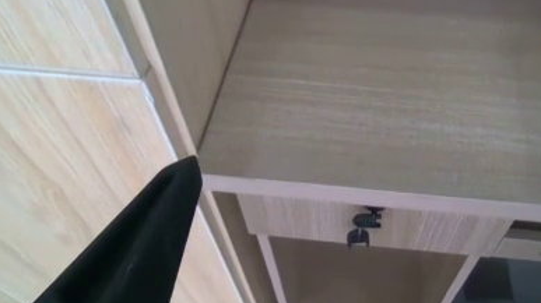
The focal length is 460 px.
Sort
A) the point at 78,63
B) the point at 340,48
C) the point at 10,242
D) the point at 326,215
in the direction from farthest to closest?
the point at 10,242
the point at 340,48
the point at 326,215
the point at 78,63

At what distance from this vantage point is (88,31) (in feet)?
1.061

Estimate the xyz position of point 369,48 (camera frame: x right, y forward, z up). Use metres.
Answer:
(0.113, 0.517, 0.116)

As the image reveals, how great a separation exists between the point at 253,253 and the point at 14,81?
39.7cm

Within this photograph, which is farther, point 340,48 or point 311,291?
point 311,291

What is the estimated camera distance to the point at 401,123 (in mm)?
446

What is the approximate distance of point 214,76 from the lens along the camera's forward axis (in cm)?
47.6

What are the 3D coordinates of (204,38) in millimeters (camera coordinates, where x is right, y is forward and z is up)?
(-58, 444, 103)

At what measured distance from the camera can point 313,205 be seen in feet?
1.491

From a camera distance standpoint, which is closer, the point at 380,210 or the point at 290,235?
the point at 380,210

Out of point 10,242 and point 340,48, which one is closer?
point 340,48

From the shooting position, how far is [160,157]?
16.80 inches

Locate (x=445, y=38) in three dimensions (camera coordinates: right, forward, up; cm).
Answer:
(20.2, 51.9, 13.1)

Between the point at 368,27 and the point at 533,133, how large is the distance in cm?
22.3

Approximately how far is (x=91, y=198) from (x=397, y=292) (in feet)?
2.131

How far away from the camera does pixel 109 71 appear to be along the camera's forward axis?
13.81 inches

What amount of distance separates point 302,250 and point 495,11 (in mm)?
624

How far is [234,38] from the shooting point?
1.734 feet

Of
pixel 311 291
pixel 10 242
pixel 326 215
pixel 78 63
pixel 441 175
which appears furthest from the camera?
pixel 311 291

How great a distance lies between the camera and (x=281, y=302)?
78.3 cm

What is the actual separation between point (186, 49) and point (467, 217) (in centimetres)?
30.4

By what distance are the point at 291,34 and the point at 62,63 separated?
0.262 meters

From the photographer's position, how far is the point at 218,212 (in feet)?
1.658
